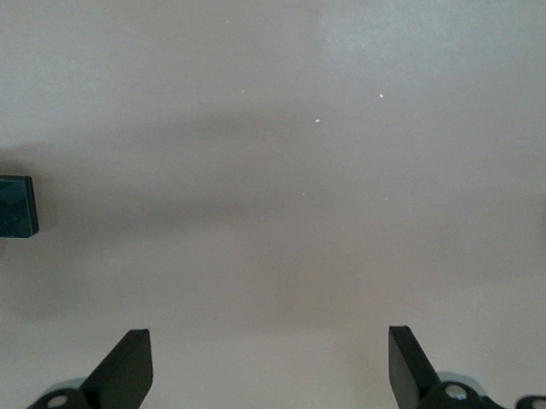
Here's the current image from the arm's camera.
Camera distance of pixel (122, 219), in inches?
Roughly 22.2 inches
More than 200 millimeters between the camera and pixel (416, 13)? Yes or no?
Yes
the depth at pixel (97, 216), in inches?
Roughly 22.3 inches
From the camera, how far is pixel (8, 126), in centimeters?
Roughly 53.6 centimeters
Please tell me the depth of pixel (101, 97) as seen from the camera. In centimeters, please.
Roughly 51.4 centimeters
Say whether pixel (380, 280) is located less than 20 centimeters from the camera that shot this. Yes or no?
No
